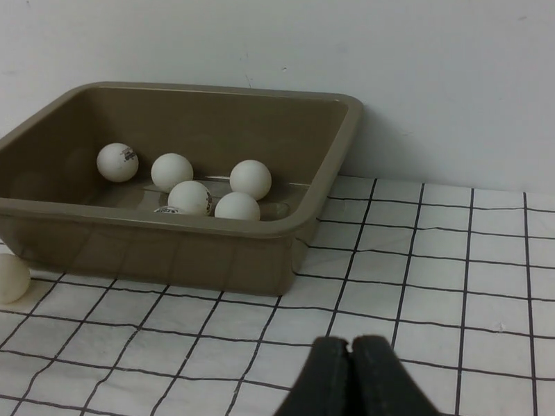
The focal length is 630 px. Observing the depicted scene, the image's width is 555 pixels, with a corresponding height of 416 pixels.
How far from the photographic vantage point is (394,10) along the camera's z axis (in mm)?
540

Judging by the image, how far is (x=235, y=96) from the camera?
0.611 metres

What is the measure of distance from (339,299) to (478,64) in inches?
9.42

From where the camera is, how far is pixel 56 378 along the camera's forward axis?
45.6 centimetres

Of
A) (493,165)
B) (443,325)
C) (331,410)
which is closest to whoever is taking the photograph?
(331,410)

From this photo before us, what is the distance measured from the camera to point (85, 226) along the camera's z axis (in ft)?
1.599

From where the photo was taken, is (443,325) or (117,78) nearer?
(443,325)

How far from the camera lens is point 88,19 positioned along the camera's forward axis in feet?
2.120

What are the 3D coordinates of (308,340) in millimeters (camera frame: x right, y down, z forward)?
(23, 97, 460)

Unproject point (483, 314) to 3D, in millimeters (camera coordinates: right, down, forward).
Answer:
(155, 81, 463)

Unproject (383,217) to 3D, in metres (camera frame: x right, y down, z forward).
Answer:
(0.099, 0.009, 0.583)

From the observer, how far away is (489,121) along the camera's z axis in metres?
0.567

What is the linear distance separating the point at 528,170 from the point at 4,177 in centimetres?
46.8

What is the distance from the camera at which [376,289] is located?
1.639 ft

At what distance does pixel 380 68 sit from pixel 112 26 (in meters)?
0.270

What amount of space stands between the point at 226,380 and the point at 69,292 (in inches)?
6.99

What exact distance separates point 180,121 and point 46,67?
0.170 metres

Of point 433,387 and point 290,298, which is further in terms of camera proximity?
point 290,298

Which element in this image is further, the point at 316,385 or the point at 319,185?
the point at 319,185

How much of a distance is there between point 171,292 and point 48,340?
96 millimetres

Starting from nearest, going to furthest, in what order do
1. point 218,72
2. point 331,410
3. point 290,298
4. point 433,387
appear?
point 331,410, point 433,387, point 290,298, point 218,72

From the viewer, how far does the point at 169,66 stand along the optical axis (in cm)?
64.8

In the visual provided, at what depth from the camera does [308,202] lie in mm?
450
